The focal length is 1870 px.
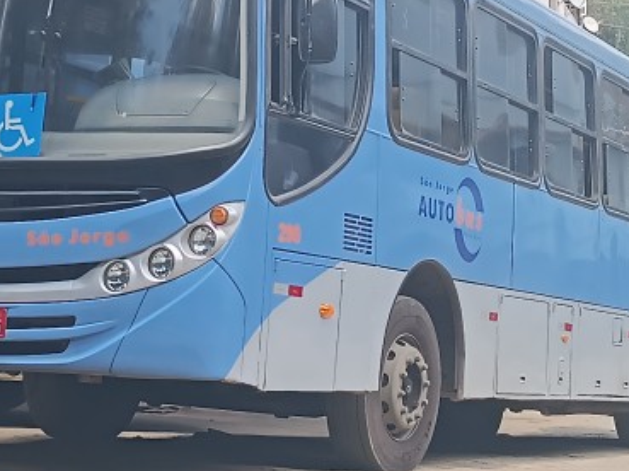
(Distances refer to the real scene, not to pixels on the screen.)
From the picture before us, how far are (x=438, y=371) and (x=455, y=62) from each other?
1862mm

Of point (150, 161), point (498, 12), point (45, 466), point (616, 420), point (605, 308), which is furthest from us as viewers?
point (616, 420)

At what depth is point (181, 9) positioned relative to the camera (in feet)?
28.8

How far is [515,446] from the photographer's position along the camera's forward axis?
50.7 ft

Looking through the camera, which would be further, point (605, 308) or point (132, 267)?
point (605, 308)

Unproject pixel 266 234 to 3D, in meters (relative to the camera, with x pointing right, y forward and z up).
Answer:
(-0.23, 8.83, 0.00)

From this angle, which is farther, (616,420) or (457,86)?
(616,420)

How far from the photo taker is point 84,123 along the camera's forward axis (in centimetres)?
869

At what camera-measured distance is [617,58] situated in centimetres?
1469

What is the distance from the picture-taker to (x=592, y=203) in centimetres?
1370

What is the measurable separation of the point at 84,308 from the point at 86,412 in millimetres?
3062

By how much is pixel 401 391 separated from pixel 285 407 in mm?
704

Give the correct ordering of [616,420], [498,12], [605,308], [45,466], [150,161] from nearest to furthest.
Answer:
[150,161] → [45,466] → [498,12] → [605,308] → [616,420]

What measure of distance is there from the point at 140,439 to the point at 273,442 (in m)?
0.96

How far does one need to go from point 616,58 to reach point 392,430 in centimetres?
527

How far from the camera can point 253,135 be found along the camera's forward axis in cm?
871

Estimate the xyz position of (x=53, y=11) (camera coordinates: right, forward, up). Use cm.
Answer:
(-124, 882, 106)

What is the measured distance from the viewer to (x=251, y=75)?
8.74 m

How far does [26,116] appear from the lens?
28.8ft

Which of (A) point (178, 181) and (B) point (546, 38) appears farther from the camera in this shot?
(B) point (546, 38)

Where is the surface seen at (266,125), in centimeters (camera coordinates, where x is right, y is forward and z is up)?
(-23, 882, 52)

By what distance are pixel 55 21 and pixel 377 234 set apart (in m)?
2.19

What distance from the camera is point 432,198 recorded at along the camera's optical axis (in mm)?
10674
